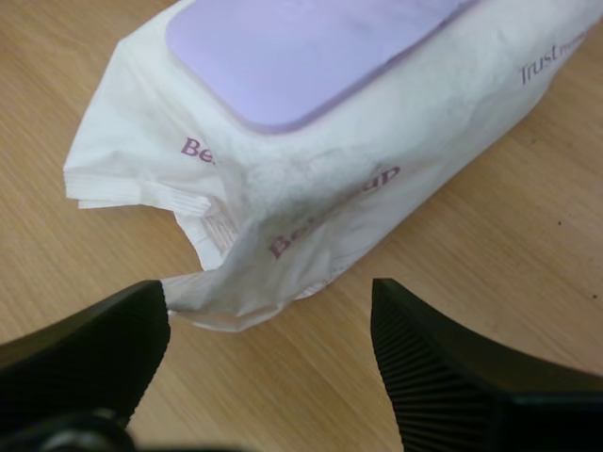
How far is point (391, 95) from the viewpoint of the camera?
0.111 meters

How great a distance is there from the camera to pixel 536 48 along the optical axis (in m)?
0.125

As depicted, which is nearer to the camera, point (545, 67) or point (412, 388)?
point (412, 388)

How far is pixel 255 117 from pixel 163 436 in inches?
5.17

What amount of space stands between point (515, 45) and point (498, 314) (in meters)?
0.104

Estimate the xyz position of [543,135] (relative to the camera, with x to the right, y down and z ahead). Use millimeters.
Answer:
(118, -45, 182)

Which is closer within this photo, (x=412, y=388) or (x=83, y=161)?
(x=412, y=388)

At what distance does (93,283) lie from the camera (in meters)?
0.172

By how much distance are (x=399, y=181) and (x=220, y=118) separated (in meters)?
0.062

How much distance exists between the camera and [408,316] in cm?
8.5

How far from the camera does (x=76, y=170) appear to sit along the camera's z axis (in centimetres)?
14.1

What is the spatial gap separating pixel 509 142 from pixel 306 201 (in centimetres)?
13.1

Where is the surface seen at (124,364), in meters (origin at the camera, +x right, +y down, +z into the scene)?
(-0.046, 0.036, 0.092)

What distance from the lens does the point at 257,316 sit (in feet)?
0.480

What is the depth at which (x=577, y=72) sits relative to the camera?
0.193 meters

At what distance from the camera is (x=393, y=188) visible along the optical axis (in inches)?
5.01

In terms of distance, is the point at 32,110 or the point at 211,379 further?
the point at 32,110
